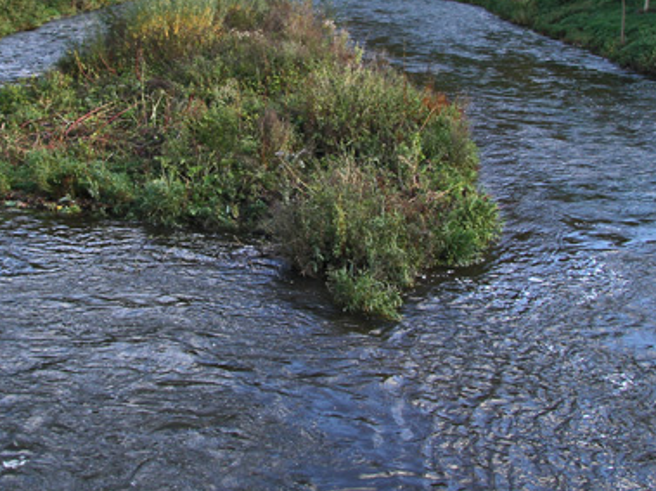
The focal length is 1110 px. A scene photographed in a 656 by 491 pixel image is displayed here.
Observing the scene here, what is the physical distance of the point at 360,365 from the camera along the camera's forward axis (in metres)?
12.2

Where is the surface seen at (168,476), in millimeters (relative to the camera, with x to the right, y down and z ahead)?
(-1437, 2064, 10048)

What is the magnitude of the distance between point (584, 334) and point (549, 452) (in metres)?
2.82

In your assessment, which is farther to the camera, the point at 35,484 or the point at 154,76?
the point at 154,76

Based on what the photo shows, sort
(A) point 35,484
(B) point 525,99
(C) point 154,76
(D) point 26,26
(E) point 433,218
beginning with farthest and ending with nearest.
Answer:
(D) point 26,26 → (B) point 525,99 → (C) point 154,76 → (E) point 433,218 → (A) point 35,484

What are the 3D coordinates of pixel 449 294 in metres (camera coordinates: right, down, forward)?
(1.53, 0.61, 14.32)

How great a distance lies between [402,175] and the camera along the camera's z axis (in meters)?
16.6

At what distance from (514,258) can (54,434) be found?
24.1 feet

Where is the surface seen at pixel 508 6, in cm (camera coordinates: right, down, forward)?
(657, -879, 4052)

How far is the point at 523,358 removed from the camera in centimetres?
1245

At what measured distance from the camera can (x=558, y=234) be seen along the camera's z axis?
16.6 metres

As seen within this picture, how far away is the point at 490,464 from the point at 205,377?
10.6 ft

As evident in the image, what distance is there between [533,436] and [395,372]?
1.80 metres

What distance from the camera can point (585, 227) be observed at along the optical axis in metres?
16.9

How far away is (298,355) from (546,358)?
8.92 feet

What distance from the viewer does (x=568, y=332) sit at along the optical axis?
43.1ft

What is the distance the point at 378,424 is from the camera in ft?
36.1

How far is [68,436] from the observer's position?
417 inches

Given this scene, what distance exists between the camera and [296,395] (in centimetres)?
1155

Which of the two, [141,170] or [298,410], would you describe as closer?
[298,410]

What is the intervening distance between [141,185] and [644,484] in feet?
32.9

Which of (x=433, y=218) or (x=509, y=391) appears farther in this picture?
(x=433, y=218)

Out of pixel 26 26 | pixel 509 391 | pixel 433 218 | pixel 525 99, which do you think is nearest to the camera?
pixel 509 391
